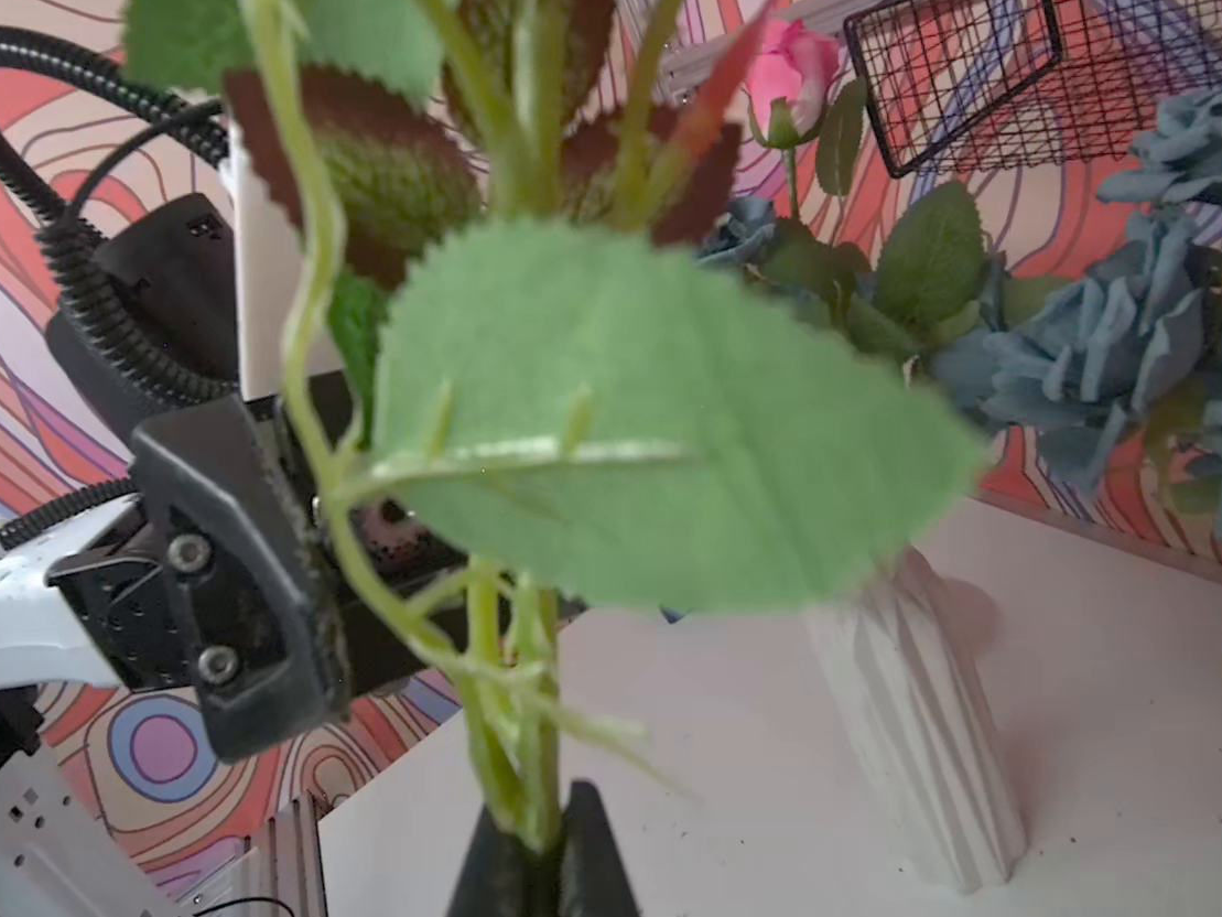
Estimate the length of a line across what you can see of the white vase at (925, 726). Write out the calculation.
True span ≈ 7.9 cm
Opposite edges: (855, 754), (985, 704)
Apparent span = √((985 − 855)² + (754 − 704)²) = 139 px
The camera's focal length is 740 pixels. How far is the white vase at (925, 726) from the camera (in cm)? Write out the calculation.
Depth = focal length × true span ÷ apparent span = 740 × 7.9 ÷ 139 = 42.1 cm
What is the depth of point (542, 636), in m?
0.08
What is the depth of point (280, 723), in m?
0.17
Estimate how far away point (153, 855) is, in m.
0.78
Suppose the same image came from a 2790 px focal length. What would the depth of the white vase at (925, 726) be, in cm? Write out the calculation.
Depth = focal length × true span ÷ apparent span = 2790 × 7.9 ÷ 139 = 158.6 cm
